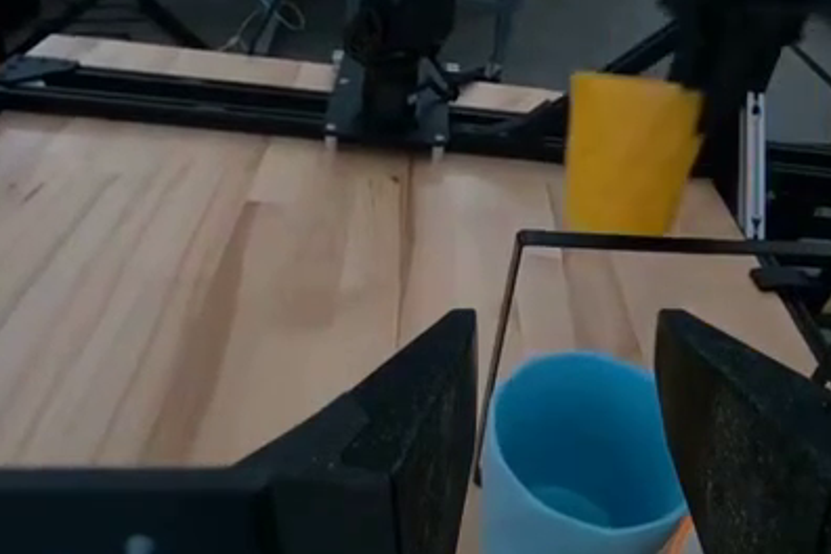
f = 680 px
In the plane normal to the approach direction, the tool must move to align with the light blue mug located at (584, 498) by 25 mm to the right and 202 mm down.
The forward distance from the fingertips along the gripper's axis to the light blue mug located at (584, 498) is 193 mm.
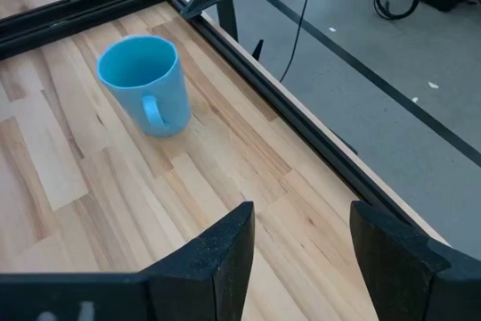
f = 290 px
In the plane normal to the approach direction, the tool must move to align with the blue mug located at (139, 70) by 193 mm to the left and 35 mm up.
The forward distance from the fingertips along the gripper's axis to the blue mug located at (139, 70) is 290 mm.
